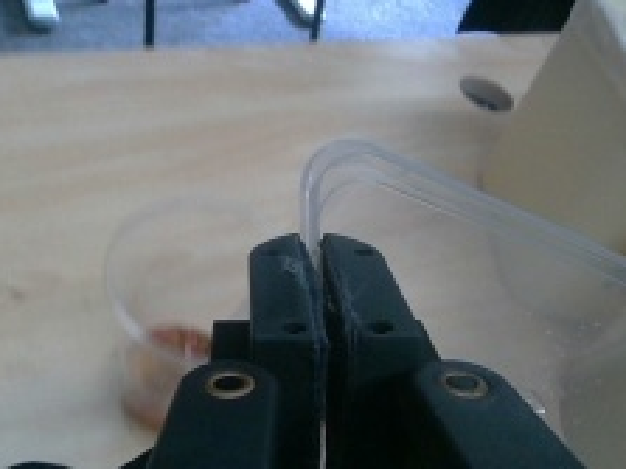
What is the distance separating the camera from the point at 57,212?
0.33 meters

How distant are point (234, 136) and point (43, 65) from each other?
0.14m

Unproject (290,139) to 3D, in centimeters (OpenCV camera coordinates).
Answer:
(-1.7, -6.6, 43.3)

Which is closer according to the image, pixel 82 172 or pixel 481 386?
pixel 481 386

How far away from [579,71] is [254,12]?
1530 mm

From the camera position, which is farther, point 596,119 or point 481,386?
point 596,119

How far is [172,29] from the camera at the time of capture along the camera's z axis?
159.5 centimetres

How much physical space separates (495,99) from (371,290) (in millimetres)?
491

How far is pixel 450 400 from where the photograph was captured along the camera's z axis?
0.07 metres

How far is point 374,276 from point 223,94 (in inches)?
14.68

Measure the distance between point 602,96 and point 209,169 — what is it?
224 mm

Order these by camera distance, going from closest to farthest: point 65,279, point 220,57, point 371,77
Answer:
point 65,279 → point 220,57 → point 371,77

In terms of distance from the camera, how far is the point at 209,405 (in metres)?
0.07

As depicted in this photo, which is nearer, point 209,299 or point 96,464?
point 96,464

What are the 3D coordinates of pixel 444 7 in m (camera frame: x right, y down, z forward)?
(0.432, -0.754, 2.121)

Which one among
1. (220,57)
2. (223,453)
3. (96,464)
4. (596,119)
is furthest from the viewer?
(220,57)

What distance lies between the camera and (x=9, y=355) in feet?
0.88

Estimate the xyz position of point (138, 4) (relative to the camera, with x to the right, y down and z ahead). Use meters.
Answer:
(-0.470, -0.617, 1.629)

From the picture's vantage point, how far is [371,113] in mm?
482

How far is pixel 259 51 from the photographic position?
497 mm

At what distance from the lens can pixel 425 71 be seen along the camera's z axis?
0.55 m

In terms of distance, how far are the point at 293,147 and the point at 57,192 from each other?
16.3cm

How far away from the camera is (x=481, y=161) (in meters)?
0.48
